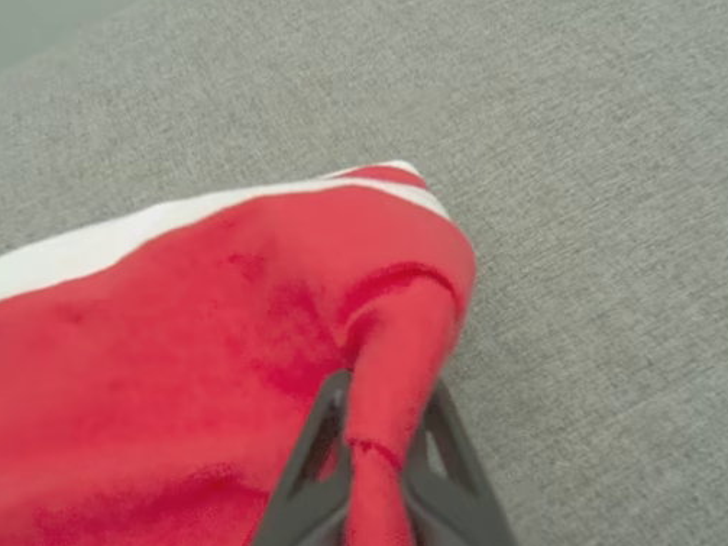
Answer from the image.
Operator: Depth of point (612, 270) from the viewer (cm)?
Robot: Looks like 17.1 cm.
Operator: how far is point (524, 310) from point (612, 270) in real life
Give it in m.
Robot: About 0.023 m, straight-line.
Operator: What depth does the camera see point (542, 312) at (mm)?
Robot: Roughly 167 mm from the viewpoint.
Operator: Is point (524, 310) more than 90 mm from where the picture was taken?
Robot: yep
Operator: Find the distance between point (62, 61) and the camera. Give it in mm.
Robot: The depth is 267 mm.
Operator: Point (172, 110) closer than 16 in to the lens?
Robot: yep
